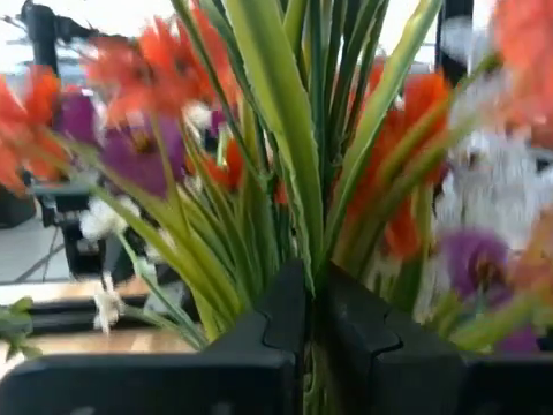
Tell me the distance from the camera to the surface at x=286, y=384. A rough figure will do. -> 4 centimetres
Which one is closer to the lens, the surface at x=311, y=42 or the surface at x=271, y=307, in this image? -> the surface at x=271, y=307
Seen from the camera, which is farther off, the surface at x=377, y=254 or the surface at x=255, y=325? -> the surface at x=377, y=254
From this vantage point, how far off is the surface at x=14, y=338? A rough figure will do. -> 42 centimetres
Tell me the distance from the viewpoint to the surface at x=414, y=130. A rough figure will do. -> 12 centimetres
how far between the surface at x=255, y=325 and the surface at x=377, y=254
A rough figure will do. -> 7 centimetres
